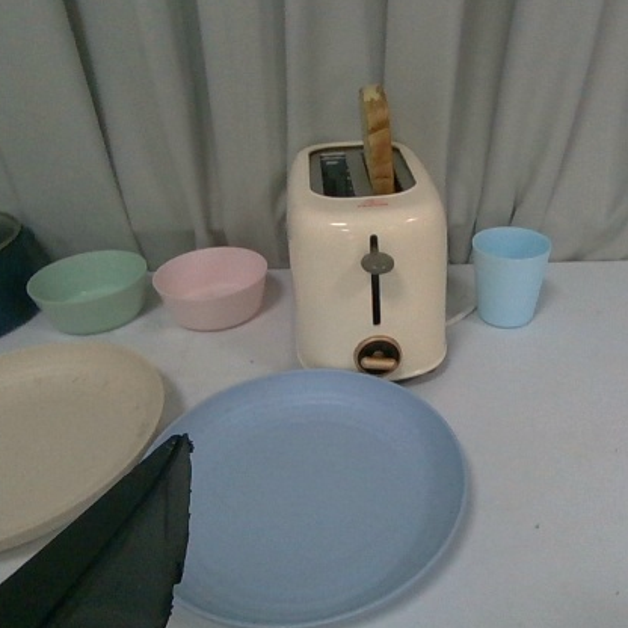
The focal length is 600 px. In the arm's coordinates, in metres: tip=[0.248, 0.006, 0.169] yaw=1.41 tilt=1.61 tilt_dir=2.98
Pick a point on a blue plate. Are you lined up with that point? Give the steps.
Blue plate: at (328, 498)
Where the gripper would land if lowered straight down: below the picture
Error right in the picture ≈ -0.042 m
Error up in the picture ≈ 0.231 m
Picture right, in the arm's axes = (cos(yaw), sin(yaw)) = (cos(1.41), sin(1.41)) = (0.160, 0.987)
Picture up, in the arm's axes = (-sin(yaw), cos(yaw)) = (-0.987, 0.160)
Move = error right × picture right + error up × picture up = -0.042 × (0.160, 0.987) + 0.231 × (-0.987, 0.160) = (-0.235, -0.004) m
Target = tip + move = (0.248, 0.006) + (-0.235, -0.004) = (0.013, 0.002) m
Distance to move = √((-0.235)² + (-0.004)²) = 0.235 m
Lined up (within 0.02 m)? 0.235 ≥ 0.02, so no
